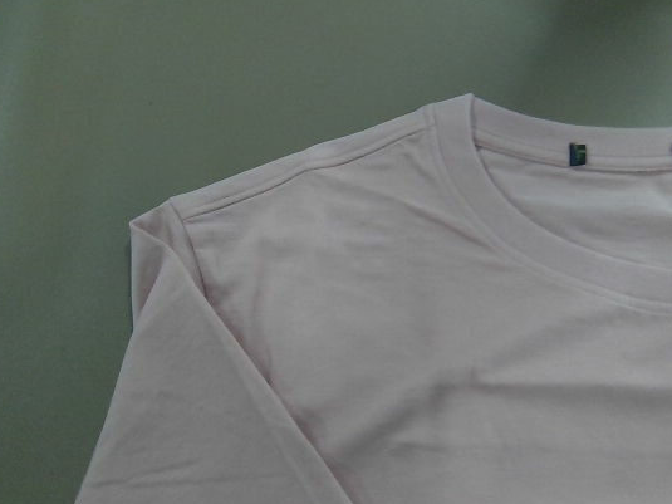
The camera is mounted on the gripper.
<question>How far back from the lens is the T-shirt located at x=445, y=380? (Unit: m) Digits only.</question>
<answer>0.232</answer>
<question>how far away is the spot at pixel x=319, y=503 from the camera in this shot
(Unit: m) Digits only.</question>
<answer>0.216</answer>
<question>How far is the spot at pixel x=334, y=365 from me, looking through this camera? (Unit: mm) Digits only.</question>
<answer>239</answer>
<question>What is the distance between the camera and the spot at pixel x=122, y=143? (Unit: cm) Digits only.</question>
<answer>30.5</answer>
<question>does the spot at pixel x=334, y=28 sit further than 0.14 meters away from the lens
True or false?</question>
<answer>True</answer>
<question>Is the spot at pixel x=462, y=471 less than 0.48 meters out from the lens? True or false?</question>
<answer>True</answer>
